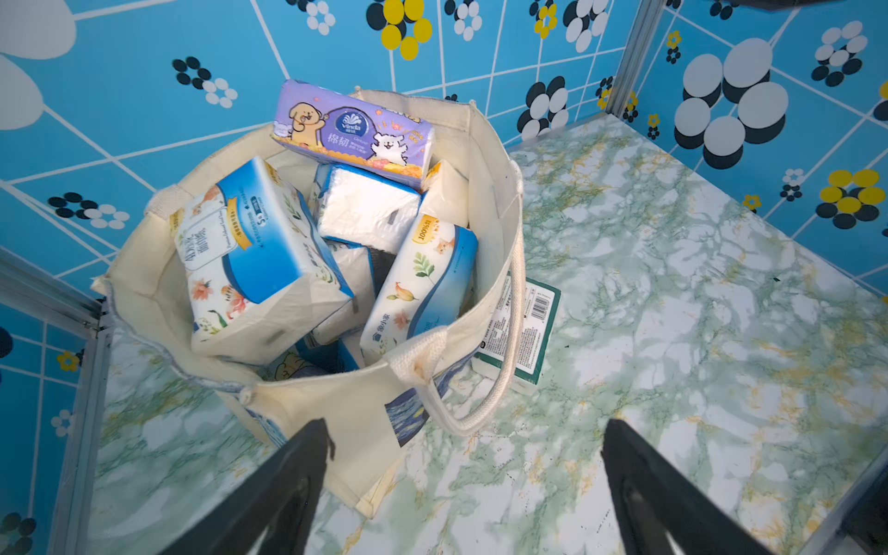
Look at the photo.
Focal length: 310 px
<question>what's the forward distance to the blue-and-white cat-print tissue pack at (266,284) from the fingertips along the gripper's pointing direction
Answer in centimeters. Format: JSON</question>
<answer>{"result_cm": 11.7}</answer>
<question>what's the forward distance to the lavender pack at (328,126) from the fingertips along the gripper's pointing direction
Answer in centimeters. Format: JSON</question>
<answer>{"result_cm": 23.3}</answer>
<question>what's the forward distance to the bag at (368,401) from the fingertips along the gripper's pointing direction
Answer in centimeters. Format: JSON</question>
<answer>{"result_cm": 8.1}</answer>
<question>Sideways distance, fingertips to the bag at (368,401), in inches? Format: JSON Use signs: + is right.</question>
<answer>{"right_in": -2.3}</answer>
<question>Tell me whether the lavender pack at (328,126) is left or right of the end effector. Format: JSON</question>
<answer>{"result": "left"}</answer>
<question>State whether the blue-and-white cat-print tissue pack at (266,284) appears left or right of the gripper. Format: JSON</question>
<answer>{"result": "left"}</answer>
